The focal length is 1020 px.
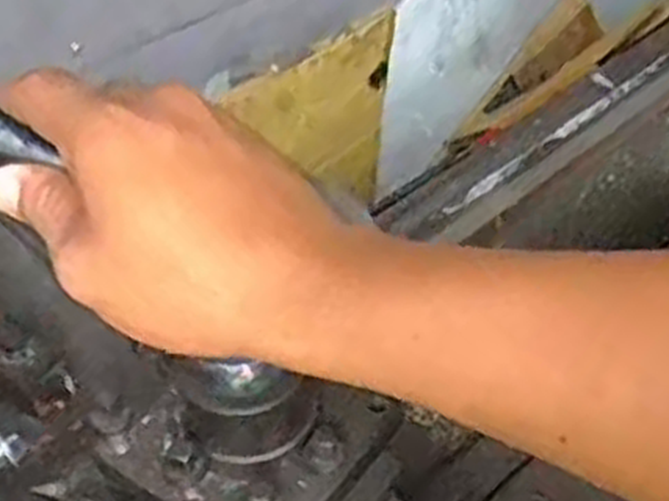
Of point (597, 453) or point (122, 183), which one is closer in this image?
point (597, 453)

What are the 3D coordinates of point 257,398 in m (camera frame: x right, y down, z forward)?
(-0.030, 0.058, 0.399)

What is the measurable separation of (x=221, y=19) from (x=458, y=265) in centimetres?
77.6

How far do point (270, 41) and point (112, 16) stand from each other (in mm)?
181

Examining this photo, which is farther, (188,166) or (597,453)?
(188,166)

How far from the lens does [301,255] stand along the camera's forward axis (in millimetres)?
338

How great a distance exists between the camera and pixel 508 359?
0.303 m

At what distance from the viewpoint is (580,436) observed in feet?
0.994

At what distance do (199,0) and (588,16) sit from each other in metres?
0.632

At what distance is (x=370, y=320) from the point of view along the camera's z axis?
32.3 centimetres

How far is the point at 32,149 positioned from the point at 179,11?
665 millimetres

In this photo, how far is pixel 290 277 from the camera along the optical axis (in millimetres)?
334

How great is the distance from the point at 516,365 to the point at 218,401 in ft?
0.467

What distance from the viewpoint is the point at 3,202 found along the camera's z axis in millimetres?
384

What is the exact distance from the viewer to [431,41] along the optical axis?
1.311 metres

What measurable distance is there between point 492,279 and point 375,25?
79.9 centimetres

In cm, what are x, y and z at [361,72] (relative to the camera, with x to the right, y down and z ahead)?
(2.9, -18.8, 109.0)

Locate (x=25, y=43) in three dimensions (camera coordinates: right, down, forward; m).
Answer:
(-0.267, -0.180, 0.916)

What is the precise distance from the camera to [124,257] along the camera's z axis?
34.1 centimetres

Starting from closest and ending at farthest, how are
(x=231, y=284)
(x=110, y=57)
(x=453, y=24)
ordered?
(x=231, y=284) → (x=110, y=57) → (x=453, y=24)

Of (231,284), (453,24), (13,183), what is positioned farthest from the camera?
(453,24)

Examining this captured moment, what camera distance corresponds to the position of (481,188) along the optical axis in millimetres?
870
